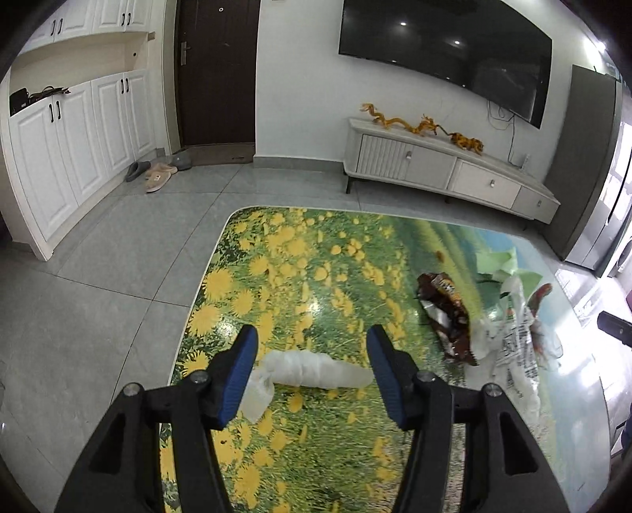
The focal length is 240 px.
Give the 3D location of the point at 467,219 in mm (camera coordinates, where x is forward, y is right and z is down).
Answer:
(1354, 1027, -309)

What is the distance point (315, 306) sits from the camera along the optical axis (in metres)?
0.228

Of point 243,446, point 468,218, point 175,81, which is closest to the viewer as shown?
point 243,446

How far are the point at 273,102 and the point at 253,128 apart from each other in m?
0.730

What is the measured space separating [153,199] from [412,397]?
1649 millimetres

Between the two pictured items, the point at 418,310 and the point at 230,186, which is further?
the point at 230,186

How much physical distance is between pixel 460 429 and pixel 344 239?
0.816ft

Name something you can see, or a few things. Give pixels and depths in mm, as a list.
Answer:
- crumpled white tissue [316, 369]: 160 mm
- white printed plastic bag [514, 336]: 149 mm
- brown snack wrapper [446, 312]: 206 mm

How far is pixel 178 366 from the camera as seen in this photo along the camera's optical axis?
0.170 metres

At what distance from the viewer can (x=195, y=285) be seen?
2.672 feet

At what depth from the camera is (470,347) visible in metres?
0.175

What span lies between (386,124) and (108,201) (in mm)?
1934

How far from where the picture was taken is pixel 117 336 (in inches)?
24.22

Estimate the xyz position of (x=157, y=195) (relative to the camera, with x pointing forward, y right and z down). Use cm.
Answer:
(129.1, -100.5, -45.7)

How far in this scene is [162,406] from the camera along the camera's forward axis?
6.2cm

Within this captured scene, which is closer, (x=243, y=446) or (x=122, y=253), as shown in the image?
(x=243, y=446)

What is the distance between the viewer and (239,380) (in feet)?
0.277

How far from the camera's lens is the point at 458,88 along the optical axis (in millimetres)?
1035
